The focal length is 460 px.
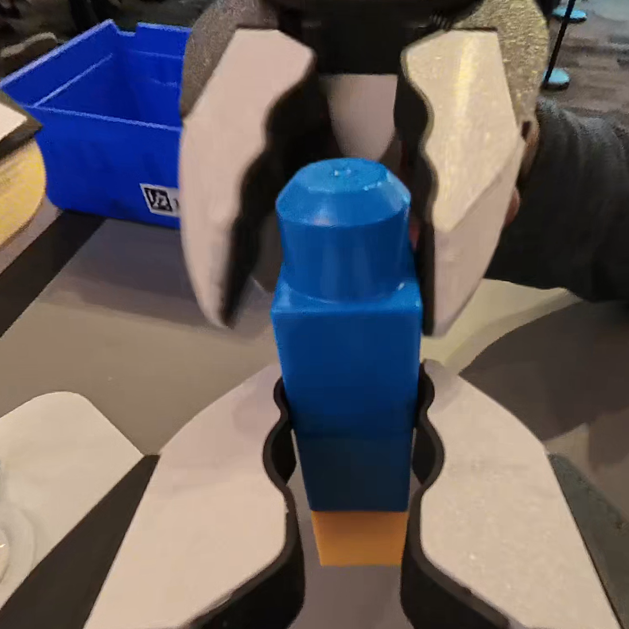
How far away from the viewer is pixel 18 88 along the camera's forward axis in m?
0.484

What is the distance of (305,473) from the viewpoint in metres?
0.122

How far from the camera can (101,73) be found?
0.581 m

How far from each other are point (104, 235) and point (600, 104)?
2.868m

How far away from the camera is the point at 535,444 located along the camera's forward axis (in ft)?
0.288

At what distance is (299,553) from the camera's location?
0.071 meters

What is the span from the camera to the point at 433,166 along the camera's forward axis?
4.43 inches

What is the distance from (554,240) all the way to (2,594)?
1.263 ft

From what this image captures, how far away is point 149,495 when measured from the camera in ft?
0.264

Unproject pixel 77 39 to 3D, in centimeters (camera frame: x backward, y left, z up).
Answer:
(-55.2, 23.3, 26.4)

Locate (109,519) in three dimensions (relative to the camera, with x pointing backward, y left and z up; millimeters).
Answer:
(-75, 34, -35)

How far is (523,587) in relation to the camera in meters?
0.058

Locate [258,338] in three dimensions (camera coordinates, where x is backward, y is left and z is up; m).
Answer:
(-0.382, 0.044, -0.023)

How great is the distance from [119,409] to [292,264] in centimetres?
28.4

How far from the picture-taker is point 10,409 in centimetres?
33.8
